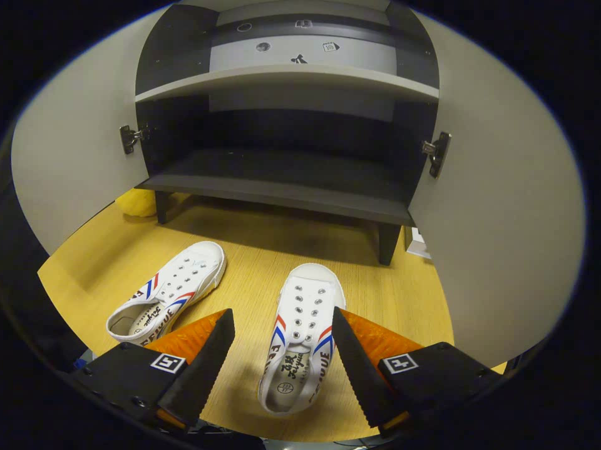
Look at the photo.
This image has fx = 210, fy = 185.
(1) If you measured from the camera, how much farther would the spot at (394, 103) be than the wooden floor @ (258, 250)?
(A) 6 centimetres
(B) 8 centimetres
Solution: (A) 6 centimetres
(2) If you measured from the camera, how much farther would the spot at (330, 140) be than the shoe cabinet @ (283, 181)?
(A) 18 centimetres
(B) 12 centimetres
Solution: (A) 18 centimetres
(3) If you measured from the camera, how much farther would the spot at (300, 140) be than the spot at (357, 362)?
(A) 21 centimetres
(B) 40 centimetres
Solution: (B) 40 centimetres
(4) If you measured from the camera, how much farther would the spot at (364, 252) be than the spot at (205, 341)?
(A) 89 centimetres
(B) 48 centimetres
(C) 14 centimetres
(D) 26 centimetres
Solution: (D) 26 centimetres
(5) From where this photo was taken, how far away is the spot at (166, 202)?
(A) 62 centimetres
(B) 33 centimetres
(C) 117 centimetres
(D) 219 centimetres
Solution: (B) 33 centimetres
